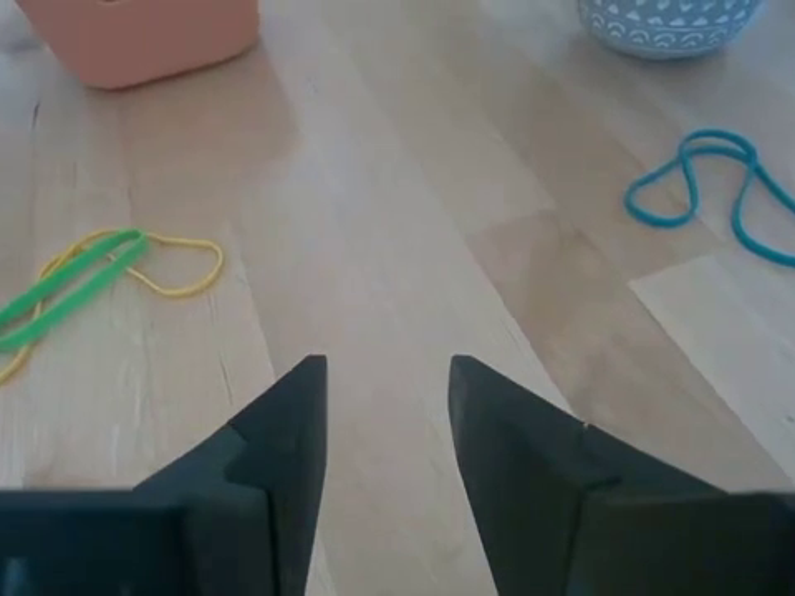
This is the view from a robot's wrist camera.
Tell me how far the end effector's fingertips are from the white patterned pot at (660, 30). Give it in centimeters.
26.4
